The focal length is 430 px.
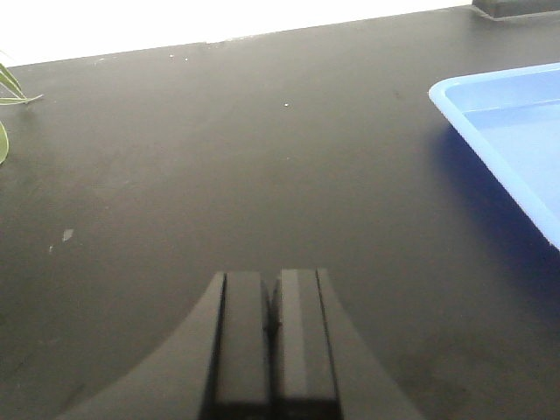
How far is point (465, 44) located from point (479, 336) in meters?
0.469

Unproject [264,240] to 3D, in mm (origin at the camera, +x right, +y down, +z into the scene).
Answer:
(-4, 36, 319)

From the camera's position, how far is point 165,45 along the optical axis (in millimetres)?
752

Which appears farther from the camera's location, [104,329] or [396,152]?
[396,152]

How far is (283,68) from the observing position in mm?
598

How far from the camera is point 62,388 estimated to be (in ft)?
0.794

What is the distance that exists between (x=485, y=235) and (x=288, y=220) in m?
0.137

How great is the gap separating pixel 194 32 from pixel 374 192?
525mm

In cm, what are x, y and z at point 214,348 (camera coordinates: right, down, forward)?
(-1.0, 2.9, 8.1)

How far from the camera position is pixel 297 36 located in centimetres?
70.4

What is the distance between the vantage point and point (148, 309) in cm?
28.0

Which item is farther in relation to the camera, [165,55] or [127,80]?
[165,55]

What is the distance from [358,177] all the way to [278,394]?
0.306 metres

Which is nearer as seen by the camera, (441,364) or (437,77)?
(441,364)

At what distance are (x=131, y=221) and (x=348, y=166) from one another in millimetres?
192

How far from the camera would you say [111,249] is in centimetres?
33.3

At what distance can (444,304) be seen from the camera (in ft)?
0.833

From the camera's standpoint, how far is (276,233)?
32.4 centimetres

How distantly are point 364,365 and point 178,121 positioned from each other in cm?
46.1

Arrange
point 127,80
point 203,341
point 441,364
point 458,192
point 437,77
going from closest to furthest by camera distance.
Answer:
point 203,341
point 441,364
point 458,192
point 437,77
point 127,80

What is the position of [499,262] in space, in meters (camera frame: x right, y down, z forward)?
(0.144, 0.045, 0.273)

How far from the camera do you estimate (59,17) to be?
72.5cm

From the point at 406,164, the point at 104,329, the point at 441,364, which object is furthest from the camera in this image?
the point at 406,164
